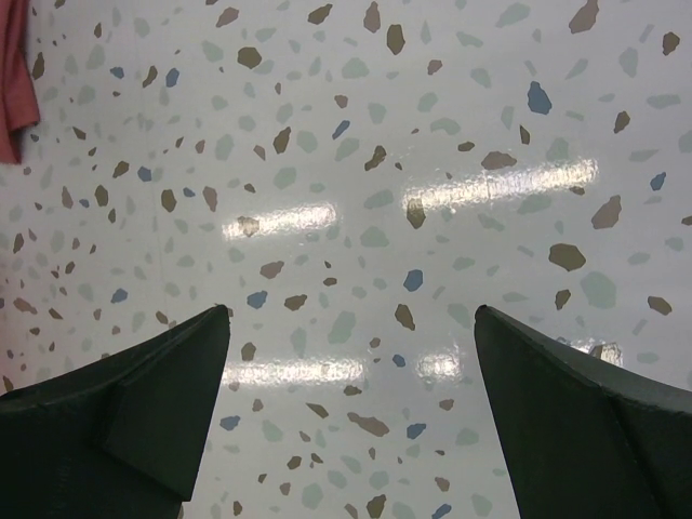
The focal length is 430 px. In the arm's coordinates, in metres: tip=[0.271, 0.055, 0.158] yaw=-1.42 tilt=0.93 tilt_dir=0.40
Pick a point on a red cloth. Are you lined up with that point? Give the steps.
Red cloth: pixel (17, 97)
Spot straight below the gripper: (419, 296)
Gap right in the picture ≈ -0.356 m
Gap up in the picture ≈ 0.171 m
Picture right, in the arm's axes = (cos(yaw), sin(yaw)) = (cos(-1.42), sin(-1.42)) = (0.150, -0.989)
Picture up, in the arm's axes = (-sin(yaw), cos(yaw)) = (0.989, 0.150)
Move = gap right × picture right + gap up × picture up = -0.356 × (0.150, -0.989) + 0.171 × (0.989, 0.150) = (0.116, 0.378) m
Goal = tip + move = (0.271, 0.055) + (0.116, 0.378) = (0.387, 0.433) m
Distance to move = √(0.116² + 0.378²) = 0.395 m
Lined up (within 0.02 m)? 0.395 ≥ 0.02, so no
